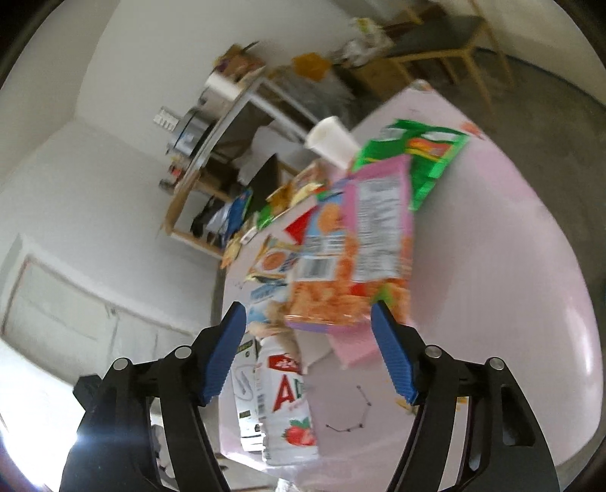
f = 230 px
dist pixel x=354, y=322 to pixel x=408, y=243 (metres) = 0.084
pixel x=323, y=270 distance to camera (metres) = 0.237
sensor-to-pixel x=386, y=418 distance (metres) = 0.165
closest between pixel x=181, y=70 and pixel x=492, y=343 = pixel x=492, y=343
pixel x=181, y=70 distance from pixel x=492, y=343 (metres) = 2.675
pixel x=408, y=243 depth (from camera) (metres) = 0.190
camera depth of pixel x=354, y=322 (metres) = 0.196
